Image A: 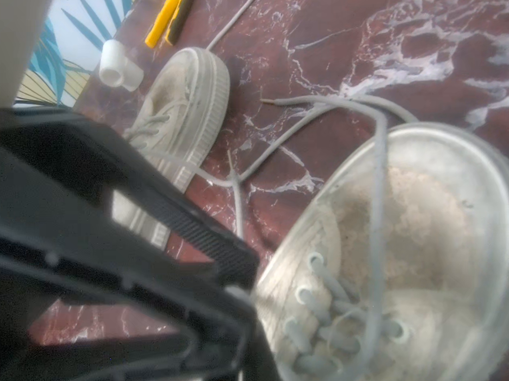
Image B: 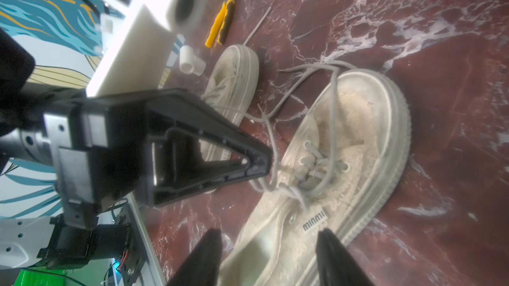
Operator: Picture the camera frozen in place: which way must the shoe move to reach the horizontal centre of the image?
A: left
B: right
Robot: A: left
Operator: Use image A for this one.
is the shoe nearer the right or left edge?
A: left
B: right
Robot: A: left
